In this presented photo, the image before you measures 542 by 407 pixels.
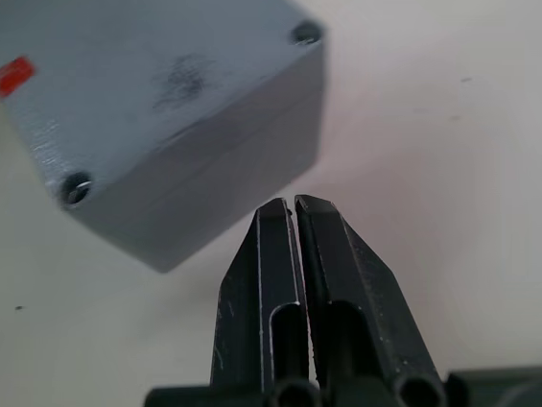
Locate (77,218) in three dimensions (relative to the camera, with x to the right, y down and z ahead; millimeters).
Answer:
(-40, 3, 76)

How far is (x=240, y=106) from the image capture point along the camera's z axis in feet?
0.265

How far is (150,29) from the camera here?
0.290 ft

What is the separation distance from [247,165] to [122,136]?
0.112ft

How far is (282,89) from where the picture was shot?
0.282 ft

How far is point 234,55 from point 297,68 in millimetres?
14

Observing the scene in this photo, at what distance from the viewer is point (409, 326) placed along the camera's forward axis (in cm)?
6.2

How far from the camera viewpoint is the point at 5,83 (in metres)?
0.088

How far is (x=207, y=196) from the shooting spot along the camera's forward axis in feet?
0.325

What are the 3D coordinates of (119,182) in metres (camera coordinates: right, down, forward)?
(-0.031, -0.004, 0.076)

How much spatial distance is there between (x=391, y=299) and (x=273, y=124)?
5.1 centimetres

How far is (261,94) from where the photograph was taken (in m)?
0.083

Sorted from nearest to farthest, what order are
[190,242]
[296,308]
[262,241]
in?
[296,308], [262,241], [190,242]

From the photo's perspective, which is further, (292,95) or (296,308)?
(292,95)

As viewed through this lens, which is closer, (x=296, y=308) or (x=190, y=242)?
(x=296, y=308)

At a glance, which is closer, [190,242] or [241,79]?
[241,79]

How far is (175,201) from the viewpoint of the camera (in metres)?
0.092

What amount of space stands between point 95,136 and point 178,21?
3.5 cm

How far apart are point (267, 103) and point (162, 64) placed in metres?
0.025

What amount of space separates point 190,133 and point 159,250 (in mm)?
41

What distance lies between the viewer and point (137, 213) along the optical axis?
8.7 cm

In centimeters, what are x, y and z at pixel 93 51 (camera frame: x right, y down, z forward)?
(-4.3, -3.7, 8.8)

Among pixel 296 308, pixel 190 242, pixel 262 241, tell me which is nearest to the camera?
pixel 296 308
